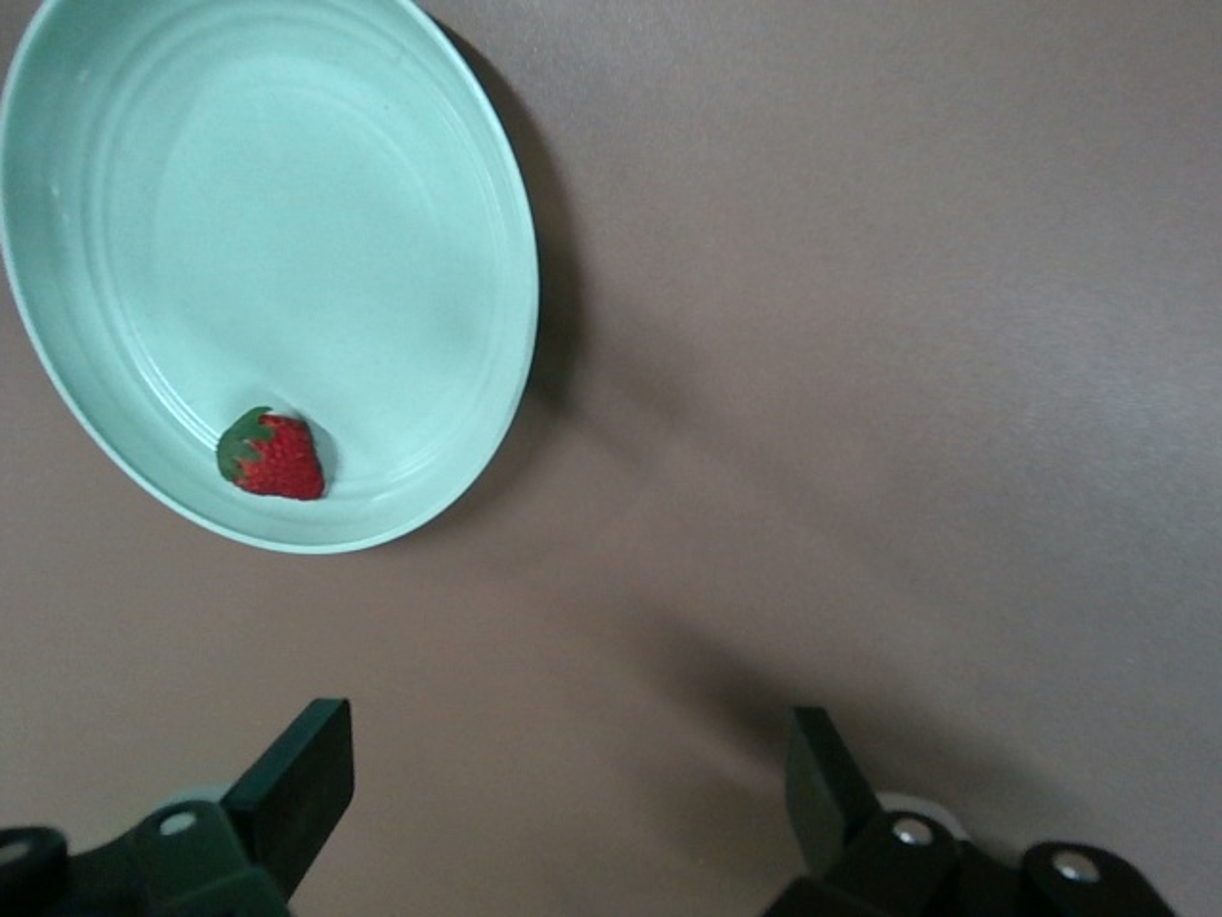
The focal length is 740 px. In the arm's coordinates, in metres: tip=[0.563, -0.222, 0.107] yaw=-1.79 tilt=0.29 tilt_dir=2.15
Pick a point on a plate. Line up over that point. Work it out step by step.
Plate: at (117, 117)
Going straight down, the gripper lands at: (651, 548)
Error right in the picture ≈ -0.182 m
Error up in the picture ≈ 0.152 m
Picture right, in the arm's axes = (cos(yaw), sin(yaw)) = (cos(-1.79), sin(-1.79)) = (-0.217, -0.976)
Picture up, in the arm's axes = (-sin(yaw), cos(yaw)) = (0.976, -0.217)
Move = error right · picture right + error up · picture up = -0.182 · (-0.217, -0.976) + 0.152 · (0.976, -0.217) = (0.188, 0.145) m
Target = tip + move = (0.563, -0.222) + (0.188, 0.145) = (0.751, -0.077) m
Length of the move = √(0.188² + 0.145²) = 0.237 m
Lined up before moving (within 0.02 m)? 0.237 ≥ 0.02, so no
